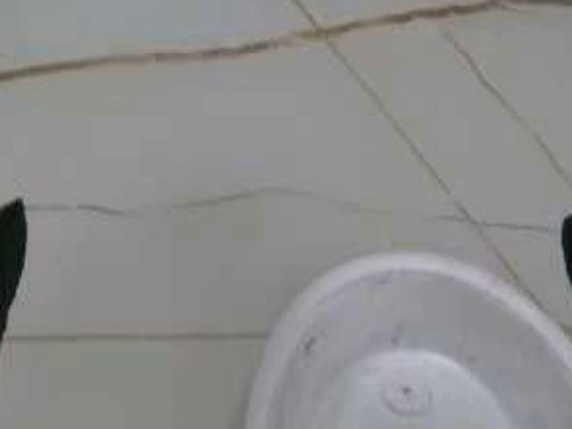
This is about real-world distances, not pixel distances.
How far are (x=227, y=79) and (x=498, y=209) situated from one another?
0.355 ft

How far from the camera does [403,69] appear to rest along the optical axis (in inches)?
10.13

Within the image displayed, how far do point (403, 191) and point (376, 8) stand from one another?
0.077 metres

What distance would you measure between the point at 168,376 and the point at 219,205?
2.06 inches

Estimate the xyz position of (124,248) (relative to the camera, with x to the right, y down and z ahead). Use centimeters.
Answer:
(-5.6, 0.9, 21.3)

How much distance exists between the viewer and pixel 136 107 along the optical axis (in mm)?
246

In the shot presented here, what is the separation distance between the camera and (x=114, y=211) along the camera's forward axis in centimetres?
22.1

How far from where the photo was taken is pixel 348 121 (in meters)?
0.243

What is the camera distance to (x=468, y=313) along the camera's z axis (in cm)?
20.0

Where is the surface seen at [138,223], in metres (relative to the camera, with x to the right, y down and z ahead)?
(-0.052, 0.002, 0.219)

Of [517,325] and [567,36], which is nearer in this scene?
[517,325]

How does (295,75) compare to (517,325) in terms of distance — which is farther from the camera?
(295,75)

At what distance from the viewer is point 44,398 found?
186 mm

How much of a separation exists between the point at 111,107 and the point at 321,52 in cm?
8.7

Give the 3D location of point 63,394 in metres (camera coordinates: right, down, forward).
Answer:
(-0.068, 0.041, 0.187)

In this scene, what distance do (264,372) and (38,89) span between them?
0.446 feet

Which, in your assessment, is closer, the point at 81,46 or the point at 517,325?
the point at 517,325

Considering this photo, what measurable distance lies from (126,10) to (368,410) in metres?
0.170

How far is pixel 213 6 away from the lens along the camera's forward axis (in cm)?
27.7

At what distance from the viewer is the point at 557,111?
0.809ft

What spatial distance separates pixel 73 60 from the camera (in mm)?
260
